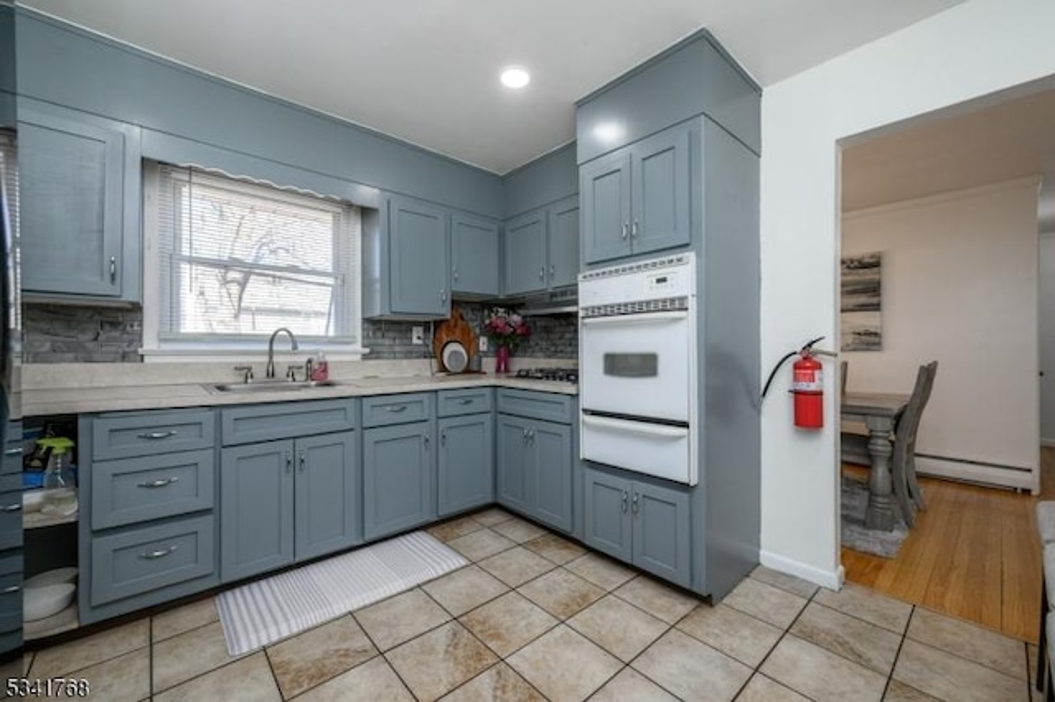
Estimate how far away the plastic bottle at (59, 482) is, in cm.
177.9
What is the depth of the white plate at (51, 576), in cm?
183.1
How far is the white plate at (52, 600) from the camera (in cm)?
171.5
